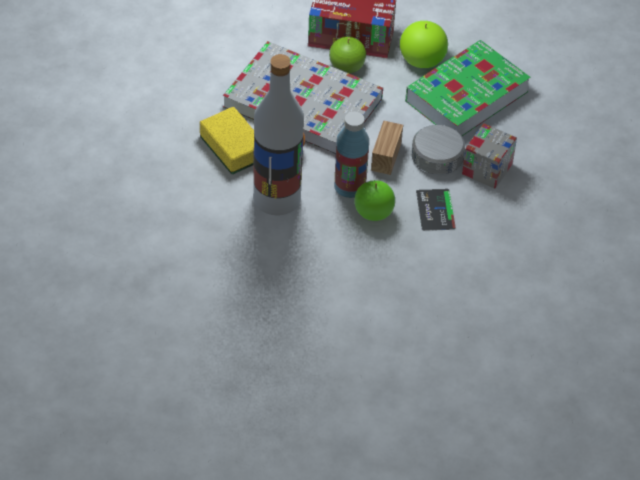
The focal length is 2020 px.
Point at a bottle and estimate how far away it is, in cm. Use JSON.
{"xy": [351, 156], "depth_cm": 313.5}
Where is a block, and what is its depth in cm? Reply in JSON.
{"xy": [386, 147], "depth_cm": 322.4}
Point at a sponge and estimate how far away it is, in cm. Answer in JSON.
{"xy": [229, 139], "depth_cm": 323.2}
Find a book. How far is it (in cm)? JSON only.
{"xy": [312, 91], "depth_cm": 332.2}
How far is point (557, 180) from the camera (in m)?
3.247
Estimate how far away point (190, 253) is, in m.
3.121
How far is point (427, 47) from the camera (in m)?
3.350
